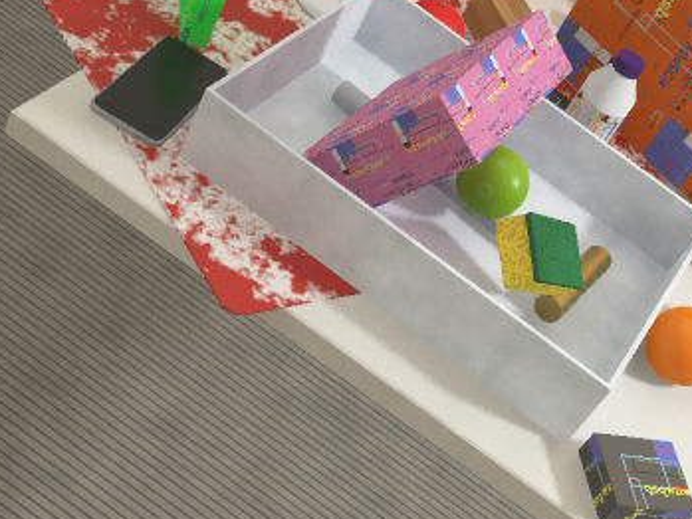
distance the sponge at column 538, row 254 to the surface at column 141, row 117: 35 centimetres
distance the surface at column 655, row 345 to the box at column 637, row 482: 16 centimetres
distance the surface at column 76, row 411 to the surface at column 351, row 44: 74 centimetres
distance the surface at column 242, row 155 to the surface at column 472, row 129: 19 centimetres
depth reading for the sponge at column 538, row 254: 105 centimetres
the box at column 637, row 482 camera range: 102 centimetres
the surface at column 141, row 117 vs the surface at column 395, row 36 closest: the surface at column 141, row 117
camera depth of the surface at column 655, row 345: 114 centimetres
